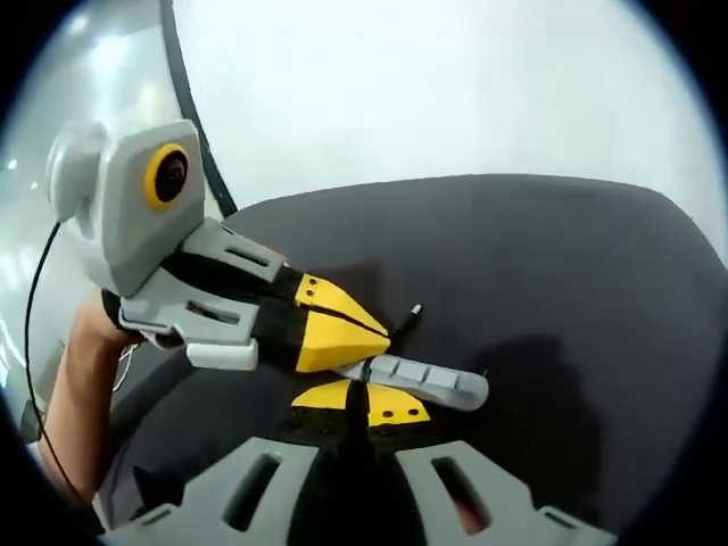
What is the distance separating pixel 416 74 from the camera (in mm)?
301

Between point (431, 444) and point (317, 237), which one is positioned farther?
point (317, 237)

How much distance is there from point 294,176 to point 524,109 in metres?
0.549

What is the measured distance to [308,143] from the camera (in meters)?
0.496

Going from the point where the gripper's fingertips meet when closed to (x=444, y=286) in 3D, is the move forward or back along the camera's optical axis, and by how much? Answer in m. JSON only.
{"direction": "forward", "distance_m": 0.048}

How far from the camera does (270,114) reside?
0.479 metres

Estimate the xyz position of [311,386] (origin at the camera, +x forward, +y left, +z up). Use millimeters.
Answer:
(135, 32, -71)

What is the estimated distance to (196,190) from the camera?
98 millimetres

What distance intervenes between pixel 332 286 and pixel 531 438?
0.135m

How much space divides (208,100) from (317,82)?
0.464 metres

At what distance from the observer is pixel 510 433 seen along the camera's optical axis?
77 mm

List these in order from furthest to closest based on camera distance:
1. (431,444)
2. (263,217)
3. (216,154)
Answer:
(216,154) → (263,217) → (431,444)

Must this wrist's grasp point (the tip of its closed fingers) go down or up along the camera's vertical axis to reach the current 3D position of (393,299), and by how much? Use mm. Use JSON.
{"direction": "up", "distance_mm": 34}

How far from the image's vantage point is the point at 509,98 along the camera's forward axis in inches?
10.07

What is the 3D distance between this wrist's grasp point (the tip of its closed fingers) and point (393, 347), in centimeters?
2.0

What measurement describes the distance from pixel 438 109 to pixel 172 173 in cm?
40.8

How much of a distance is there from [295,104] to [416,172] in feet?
1.049

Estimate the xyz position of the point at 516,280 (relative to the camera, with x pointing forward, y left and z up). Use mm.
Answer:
(154, -116, -7)

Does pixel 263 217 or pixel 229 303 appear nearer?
pixel 229 303

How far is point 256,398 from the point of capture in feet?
0.437

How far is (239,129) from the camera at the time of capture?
551 mm

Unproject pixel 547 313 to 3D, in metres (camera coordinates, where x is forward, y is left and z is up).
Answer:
(0.122, -0.121, -0.027)

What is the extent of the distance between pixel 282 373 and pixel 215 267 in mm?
84

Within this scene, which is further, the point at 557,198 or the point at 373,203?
the point at 373,203

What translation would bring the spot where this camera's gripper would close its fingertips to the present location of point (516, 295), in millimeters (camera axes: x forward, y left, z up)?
(16, -97, 39)

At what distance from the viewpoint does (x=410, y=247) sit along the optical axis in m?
0.234

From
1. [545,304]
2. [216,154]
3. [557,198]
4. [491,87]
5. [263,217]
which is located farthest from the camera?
[216,154]
